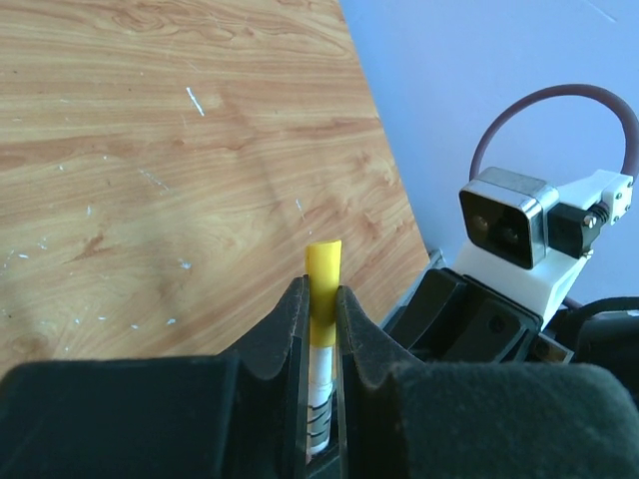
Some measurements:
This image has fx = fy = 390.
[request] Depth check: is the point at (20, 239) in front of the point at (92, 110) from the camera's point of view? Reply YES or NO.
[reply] YES
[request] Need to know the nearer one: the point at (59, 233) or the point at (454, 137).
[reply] point at (59, 233)
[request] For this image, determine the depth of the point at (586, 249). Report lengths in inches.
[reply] 7.0
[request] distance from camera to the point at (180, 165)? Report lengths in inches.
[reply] 12.1
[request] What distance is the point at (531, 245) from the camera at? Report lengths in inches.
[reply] 7.2
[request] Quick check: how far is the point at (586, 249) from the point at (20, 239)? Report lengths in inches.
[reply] 11.4
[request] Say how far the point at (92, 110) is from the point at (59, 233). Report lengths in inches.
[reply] 3.5
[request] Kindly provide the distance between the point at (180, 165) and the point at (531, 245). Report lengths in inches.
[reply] 10.0
